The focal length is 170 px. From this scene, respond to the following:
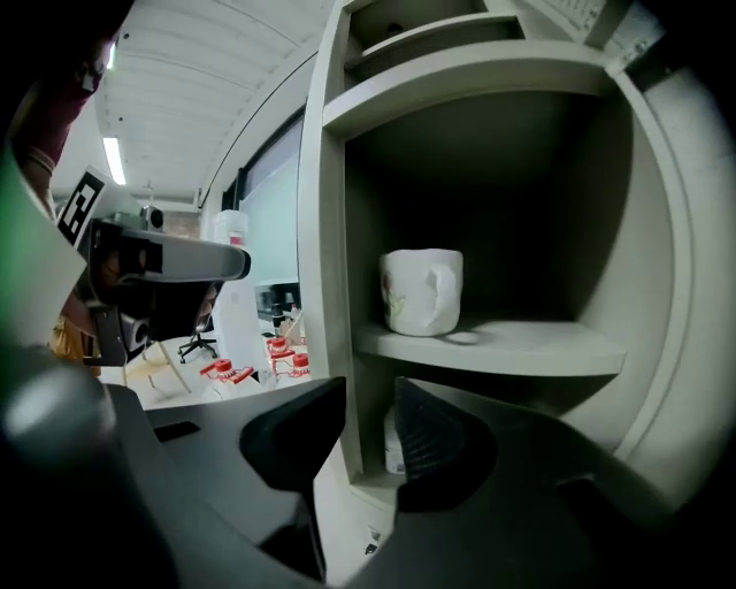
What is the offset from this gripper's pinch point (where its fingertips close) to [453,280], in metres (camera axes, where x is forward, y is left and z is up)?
(0.017, -0.069, 0.062)

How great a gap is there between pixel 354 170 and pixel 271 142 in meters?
2.496

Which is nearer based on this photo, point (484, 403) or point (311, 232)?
point (484, 403)

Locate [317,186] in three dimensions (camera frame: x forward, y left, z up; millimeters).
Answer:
(130, 44, 89)

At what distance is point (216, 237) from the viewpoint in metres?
0.975

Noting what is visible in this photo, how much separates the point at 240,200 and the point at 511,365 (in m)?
3.253

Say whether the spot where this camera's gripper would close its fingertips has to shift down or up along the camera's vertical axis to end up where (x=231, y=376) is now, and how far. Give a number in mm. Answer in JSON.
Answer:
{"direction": "down", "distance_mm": 243}

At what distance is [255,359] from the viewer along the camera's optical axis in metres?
1.110

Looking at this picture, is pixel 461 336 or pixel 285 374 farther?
pixel 285 374

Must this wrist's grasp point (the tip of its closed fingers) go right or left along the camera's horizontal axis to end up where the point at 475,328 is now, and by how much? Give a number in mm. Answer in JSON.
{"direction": "right", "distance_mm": 131}

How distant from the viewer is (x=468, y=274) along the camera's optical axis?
41.2 cm

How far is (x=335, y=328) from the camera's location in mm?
148

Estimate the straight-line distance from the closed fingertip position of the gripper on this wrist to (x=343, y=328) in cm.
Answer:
5.5

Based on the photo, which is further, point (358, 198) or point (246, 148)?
point (246, 148)

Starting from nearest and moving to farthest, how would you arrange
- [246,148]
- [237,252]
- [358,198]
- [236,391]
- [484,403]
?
[484,403]
[237,252]
[358,198]
[236,391]
[246,148]

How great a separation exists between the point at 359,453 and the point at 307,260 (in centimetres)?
23.8

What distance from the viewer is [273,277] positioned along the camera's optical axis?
166.0cm

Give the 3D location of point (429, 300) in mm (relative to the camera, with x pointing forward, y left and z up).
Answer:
(159, -55, -8)

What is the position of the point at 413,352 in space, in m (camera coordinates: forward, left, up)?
(0.160, -0.041, -0.058)

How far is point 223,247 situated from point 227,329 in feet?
4.245

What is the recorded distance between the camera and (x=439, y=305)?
12.4 cm

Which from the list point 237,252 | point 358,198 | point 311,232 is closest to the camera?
point 237,252

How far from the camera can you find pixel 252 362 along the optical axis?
1.092 m

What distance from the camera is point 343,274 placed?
15.2 centimetres

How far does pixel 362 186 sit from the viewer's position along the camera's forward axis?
0.213 metres

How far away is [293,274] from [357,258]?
1.397 meters

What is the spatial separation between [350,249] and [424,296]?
0.100 meters
